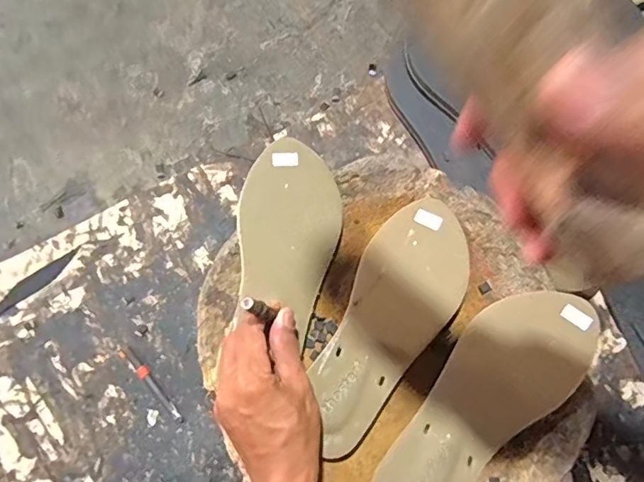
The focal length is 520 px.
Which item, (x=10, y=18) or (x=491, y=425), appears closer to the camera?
(x=491, y=425)

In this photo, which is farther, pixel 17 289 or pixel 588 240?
pixel 17 289

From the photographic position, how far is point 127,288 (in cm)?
56.8

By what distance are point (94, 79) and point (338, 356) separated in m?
0.463

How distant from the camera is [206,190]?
0.598 metres

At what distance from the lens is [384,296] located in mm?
475

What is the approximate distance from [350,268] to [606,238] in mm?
321

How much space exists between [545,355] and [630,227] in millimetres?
307

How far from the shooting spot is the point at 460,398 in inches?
17.80

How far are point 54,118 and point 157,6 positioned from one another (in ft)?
0.654

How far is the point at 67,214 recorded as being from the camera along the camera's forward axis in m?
0.598

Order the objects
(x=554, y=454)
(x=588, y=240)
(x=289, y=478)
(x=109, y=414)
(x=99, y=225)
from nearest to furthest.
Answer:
(x=588, y=240) → (x=289, y=478) → (x=554, y=454) → (x=109, y=414) → (x=99, y=225)

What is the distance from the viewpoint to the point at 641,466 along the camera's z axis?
501 millimetres

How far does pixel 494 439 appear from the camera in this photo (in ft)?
1.446

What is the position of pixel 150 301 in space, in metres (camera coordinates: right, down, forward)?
(-0.186, 0.066, 0.563)

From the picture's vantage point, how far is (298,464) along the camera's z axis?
37.5 cm

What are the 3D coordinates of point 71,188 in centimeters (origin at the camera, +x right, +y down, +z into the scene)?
(-29.3, -6.2, 60.6)

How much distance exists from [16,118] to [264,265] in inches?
15.50

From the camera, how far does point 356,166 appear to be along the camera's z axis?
520 millimetres

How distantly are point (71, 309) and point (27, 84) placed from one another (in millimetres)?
296

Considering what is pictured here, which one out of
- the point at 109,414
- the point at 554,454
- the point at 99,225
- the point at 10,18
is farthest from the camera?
the point at 10,18

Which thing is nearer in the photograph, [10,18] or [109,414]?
[109,414]

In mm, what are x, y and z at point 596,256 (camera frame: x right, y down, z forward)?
(103, 6, 195)
